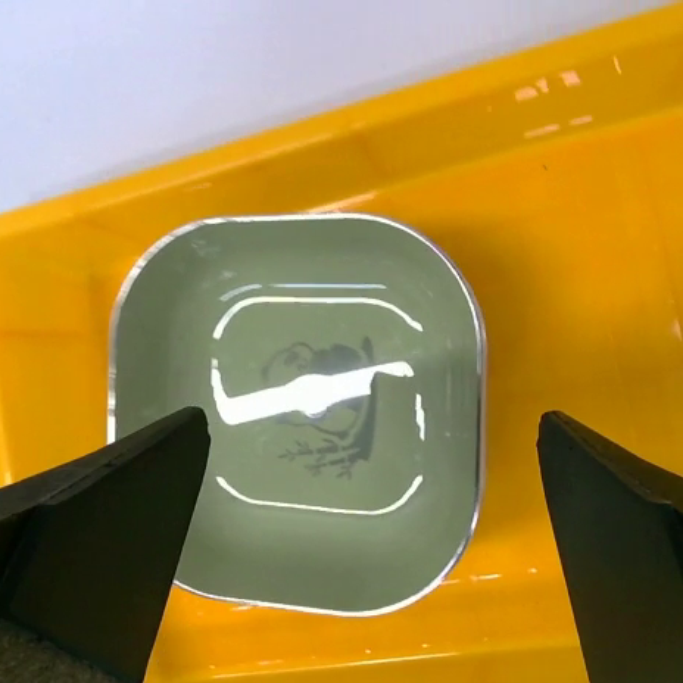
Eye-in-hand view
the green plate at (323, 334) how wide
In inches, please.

The breadth of the green plate at (323, 334) is about 6in.

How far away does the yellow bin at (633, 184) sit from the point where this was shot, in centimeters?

In this image, the depth of the yellow bin at (633, 184) is roughly 25cm.

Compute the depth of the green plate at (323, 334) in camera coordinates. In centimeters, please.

From where the picture was taken, the green plate at (323, 334) is about 24cm away.

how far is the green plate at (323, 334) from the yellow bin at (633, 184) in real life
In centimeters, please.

The direct distance between the yellow bin at (633, 184) and the green plate at (323, 334) works out to 15cm.

